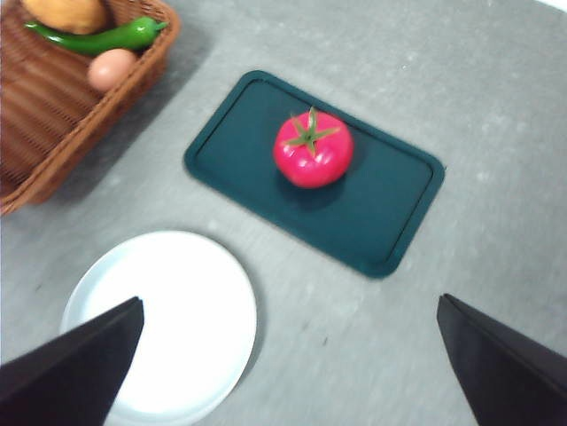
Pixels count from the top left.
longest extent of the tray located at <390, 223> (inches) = 10.4
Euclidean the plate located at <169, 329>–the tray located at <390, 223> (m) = 0.252
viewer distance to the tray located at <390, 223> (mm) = 429
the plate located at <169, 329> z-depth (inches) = 15.6
